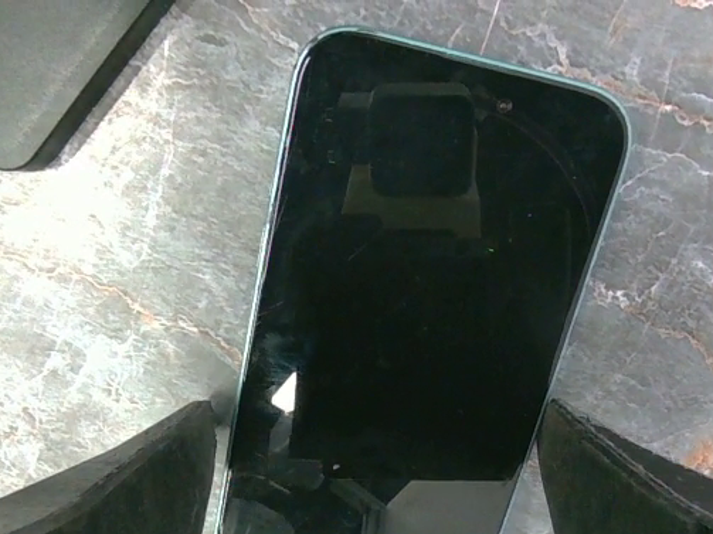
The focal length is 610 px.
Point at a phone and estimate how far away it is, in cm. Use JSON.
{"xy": [450, 166], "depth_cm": 13.3}
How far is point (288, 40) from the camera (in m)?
0.13
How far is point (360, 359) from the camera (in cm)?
14.5
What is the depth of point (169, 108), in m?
0.13
